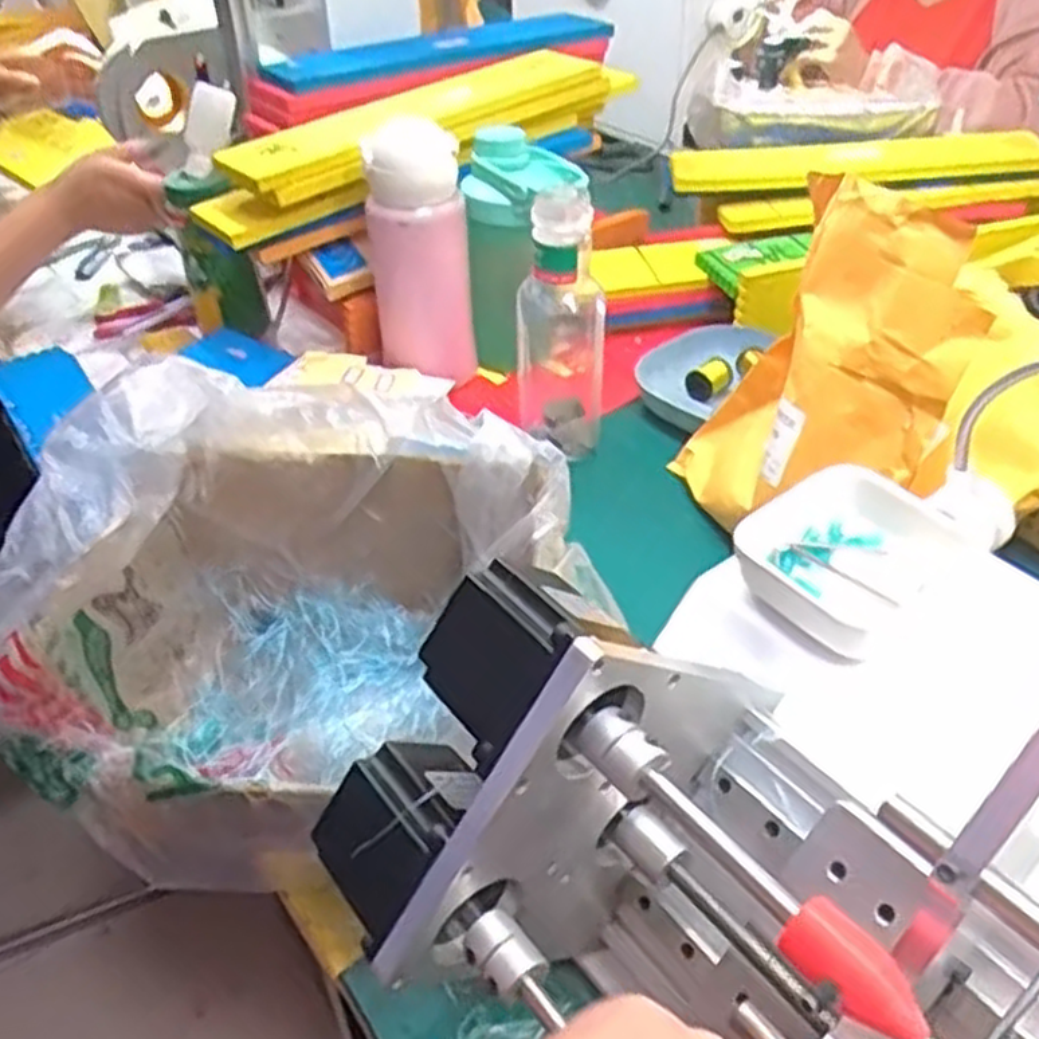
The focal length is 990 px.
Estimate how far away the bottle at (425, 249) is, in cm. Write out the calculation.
Edges: (406, 116), (428, 375)
Physical size: about 21.4 cm
Size in the image = sqrt((428 - 406)^2 + (375 - 116)^2) = 260 px
Distance from the camera = focal length * physical size / size in the image = 990 * 21.4 / 260 = 81.5 cm
